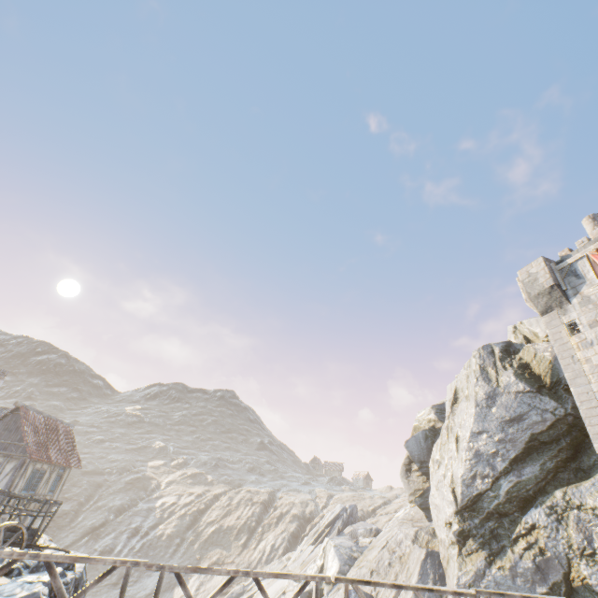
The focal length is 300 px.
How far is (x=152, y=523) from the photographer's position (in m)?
42.4

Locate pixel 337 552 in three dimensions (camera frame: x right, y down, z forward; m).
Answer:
(3.26, 21.30, 25.11)

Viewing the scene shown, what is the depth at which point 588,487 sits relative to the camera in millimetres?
12992

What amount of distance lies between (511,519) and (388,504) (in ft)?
153

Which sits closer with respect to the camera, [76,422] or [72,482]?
[72,482]

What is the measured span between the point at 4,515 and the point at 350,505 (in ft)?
96.9

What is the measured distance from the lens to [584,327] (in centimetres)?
1372

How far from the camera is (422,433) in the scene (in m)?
25.1

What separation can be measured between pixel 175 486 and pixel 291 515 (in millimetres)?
24348

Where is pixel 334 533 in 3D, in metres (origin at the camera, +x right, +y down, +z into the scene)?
(3.59, 23.96, 30.61)

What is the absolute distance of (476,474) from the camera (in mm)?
16172

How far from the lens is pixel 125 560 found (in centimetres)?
441

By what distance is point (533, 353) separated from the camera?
18.0 meters

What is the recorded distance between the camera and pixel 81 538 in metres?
37.7

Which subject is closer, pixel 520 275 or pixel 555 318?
pixel 555 318

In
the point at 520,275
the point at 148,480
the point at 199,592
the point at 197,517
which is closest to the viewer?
the point at 520,275

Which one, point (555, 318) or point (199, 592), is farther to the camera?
point (199, 592)

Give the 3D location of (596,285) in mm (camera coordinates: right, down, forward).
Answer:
(13670, -622, 13734)

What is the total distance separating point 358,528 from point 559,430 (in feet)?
74.7

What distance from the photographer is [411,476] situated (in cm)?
2705

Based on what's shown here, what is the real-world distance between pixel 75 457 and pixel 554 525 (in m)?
32.3

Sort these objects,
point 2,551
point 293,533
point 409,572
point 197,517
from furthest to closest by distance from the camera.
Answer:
point 197,517 > point 293,533 > point 409,572 > point 2,551

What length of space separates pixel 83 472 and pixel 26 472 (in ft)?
140
